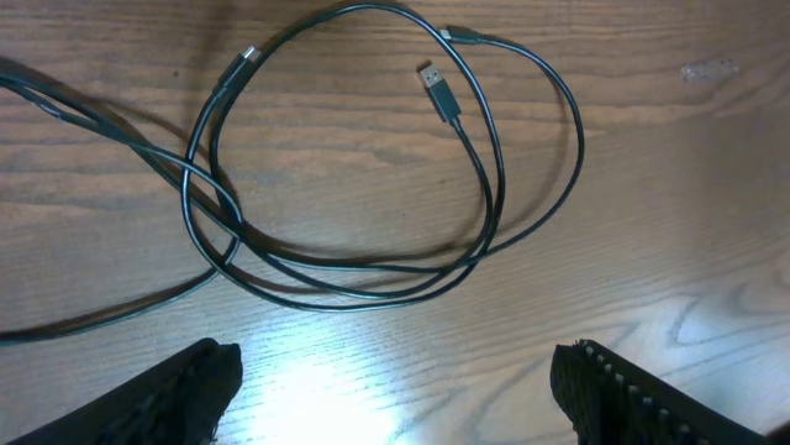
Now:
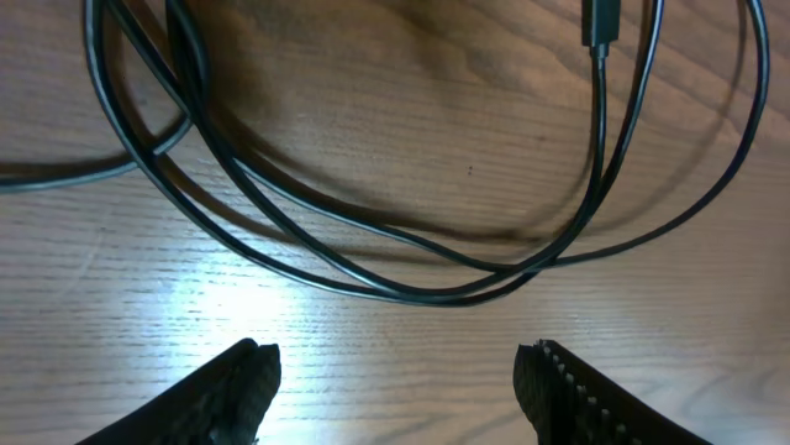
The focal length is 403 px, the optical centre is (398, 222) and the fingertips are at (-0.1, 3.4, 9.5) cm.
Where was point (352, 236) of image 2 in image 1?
[346, 278]
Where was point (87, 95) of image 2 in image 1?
[186, 246]
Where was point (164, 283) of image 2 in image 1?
[246, 338]
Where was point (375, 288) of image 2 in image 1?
[372, 302]
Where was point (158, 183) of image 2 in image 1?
[232, 279]
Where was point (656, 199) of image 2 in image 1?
[546, 190]
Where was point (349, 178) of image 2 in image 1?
[333, 244]
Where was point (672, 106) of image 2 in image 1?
[524, 131]
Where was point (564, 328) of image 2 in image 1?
[523, 299]
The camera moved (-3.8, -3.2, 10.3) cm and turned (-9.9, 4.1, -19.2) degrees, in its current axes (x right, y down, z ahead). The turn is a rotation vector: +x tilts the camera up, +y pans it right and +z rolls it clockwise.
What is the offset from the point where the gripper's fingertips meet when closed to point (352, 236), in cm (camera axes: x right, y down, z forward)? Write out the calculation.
In image 1: (346, 278)
Lens distortion: small
Corrected for the turn = (346, 278) rotated by (9.9, -4.1, 19.2) degrees = (313, 184)
Shift in y = 184 − 236 = -52 px
Pixels from centre = 184 − 222 = -38 px
Depth = (focal length × move down − pixels from centre × move ahead) / shift = (403 × (-3.2) − (-38) × 10.3) / (-52) = (-1289.6 − (-391.4)) / (-52) = -898.2 / (-52) = 17.3 cm
Right of the camera = (x − centre x) × depth / focal length = (352 − 398) × 17.3 / 403 = -2.0 cm
Down from the camera = (y − centre y) × depth / focal length = (236 − 222) × 17.3 / 403 = 0.6 cm
From the fingertips = (right, down, depth) − fingertips = (-2.0, 0.6, 17.3) − (-0.1, 3.4, 9.5) = (-1.9, -2.8, 7.8) cm
Would closing now pinch that exact spot? no
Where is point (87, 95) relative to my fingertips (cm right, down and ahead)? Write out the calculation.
In image 1: (186, 246)
Lens distortion: small
Corrected for the turn = (186, 246) rotated by (9.9, -4.1, 19.2) degrees = (159, 96)
Shift in x = 159 − 87 = 72 px
Pixels from centre = 159 − 398 = -239 px
Depth = (focal length × move right − pixels from centre × move ahead) / shift = (403 × (-3.8) − (-239) × 10.3) / 72 = (-1531.4 − (-2461.7)) / 72 = 930.3 / 72 = 12.9 cm
Right of the camera = (x − centre x) × depth / focal length = (87 − 398) × 12.9 / 403 = -10.0 cm
Down from the camera = (y − centre y) × depth / focal length = (95 − 222) × 12.9 / 403 = -4.1 cm
From the fingertips = (right, down, depth) − fingertips = (-10.0, -4.1, 12.9) − (-0.1, 3.4, 9.5) = (-9.9, -7.5, 3.4) cm
Would closing now pinch that exact spot? no
